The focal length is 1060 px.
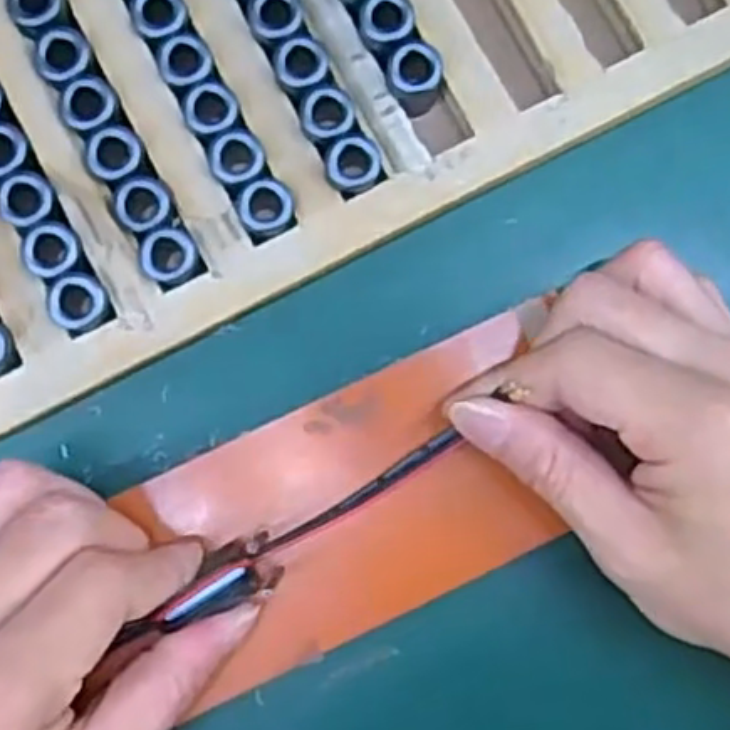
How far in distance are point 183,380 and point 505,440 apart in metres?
0.111

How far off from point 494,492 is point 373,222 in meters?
0.099

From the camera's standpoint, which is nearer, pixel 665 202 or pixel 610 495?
pixel 610 495

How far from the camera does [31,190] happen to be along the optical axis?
0.323 m

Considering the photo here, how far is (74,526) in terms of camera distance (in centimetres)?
29.5

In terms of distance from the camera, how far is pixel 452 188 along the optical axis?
0.334 m

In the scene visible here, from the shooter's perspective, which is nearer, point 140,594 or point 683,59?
point 140,594

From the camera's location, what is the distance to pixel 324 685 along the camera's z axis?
1.152 ft

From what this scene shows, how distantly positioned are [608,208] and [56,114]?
0.185 metres

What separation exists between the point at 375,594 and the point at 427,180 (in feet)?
0.445

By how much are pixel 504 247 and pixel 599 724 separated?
0.160 meters

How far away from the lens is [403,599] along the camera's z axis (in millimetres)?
351

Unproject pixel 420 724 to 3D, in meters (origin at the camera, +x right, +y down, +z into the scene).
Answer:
(0.018, 0.117, 0.356)

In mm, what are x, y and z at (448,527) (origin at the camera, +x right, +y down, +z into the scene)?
(28, 54, 358)

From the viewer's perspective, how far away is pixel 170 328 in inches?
13.04

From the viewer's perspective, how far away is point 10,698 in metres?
0.262

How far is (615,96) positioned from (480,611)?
17.3 cm

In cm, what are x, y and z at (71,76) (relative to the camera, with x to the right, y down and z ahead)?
(-9.1, -9.0, 32.6)

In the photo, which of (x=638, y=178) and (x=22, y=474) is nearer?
(x=22, y=474)

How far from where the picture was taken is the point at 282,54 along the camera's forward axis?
32.7cm

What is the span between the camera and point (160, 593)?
309 mm
